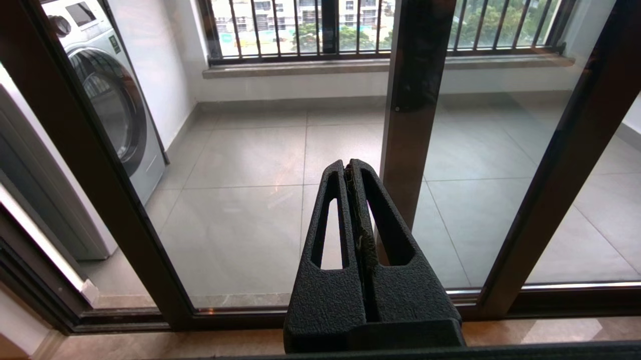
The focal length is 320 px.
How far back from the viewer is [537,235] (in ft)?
2.50

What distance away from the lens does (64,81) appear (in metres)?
0.52

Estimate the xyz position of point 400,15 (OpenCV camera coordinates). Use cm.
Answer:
(11.9, -25.3, 48.0)

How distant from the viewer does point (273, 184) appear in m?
0.70

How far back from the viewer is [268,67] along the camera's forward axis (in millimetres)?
546

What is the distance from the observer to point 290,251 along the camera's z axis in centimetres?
87.6

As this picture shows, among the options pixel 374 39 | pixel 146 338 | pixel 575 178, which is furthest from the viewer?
pixel 146 338

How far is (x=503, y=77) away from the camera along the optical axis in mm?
554

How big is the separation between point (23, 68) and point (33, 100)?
56 mm

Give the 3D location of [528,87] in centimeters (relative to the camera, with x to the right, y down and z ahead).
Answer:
(36.8, -17.1, 56.7)

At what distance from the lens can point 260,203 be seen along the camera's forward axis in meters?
0.74

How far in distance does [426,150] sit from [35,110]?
28.05 inches

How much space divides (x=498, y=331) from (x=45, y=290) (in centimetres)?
135.7

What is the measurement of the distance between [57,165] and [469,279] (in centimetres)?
128.1

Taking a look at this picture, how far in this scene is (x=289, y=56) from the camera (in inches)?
21.10

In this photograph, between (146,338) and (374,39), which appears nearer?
(374,39)

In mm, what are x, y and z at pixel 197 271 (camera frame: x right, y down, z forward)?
(-358, 254, 923)

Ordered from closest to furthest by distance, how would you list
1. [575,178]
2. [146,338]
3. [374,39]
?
[374,39] < [575,178] < [146,338]

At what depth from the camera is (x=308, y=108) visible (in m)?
0.60

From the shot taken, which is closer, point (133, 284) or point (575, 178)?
point (575, 178)

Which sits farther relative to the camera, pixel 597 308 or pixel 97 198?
pixel 597 308

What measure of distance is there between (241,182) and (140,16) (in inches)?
13.71

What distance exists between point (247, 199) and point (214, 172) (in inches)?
3.87
